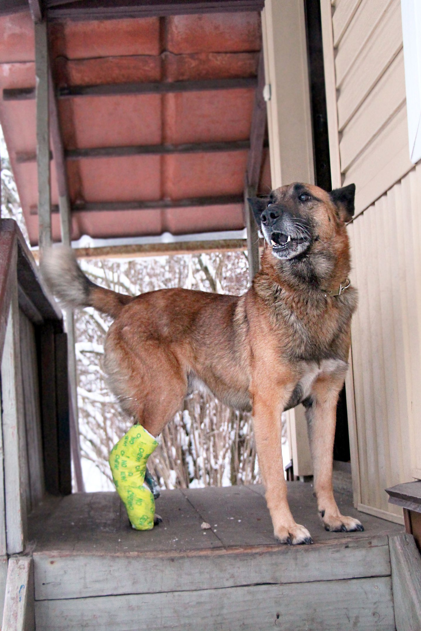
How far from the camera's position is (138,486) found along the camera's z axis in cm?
246

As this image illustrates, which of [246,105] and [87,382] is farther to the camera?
[87,382]

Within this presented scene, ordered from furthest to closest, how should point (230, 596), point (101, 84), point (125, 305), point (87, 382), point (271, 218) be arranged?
1. point (87, 382)
2. point (101, 84)
3. point (125, 305)
4. point (271, 218)
5. point (230, 596)

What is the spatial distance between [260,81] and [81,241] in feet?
9.19

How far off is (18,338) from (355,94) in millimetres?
1803

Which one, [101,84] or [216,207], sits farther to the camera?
[216,207]

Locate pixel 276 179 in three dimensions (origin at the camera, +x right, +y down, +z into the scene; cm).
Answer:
(45, -93, 397)

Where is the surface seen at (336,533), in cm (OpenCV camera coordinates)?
(47, 81, 217)

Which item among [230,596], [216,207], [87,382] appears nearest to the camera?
[230,596]

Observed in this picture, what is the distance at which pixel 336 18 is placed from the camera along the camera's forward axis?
111 inches

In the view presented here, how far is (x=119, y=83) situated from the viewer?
557cm

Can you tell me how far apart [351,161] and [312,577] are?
1791mm

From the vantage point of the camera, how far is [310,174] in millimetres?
3809

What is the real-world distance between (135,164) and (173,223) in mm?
860

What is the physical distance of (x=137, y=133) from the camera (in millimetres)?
5988

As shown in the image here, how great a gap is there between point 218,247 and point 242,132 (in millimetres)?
1216

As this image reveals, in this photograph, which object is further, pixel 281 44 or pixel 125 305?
pixel 281 44

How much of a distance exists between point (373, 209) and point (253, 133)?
3.70m

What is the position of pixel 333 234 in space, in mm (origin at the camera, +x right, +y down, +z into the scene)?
(523, -344, 2471)

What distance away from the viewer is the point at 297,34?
3.89m

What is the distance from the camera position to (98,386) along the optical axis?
8.99 m

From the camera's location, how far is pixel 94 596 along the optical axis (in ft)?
6.45

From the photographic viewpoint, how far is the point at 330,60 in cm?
290
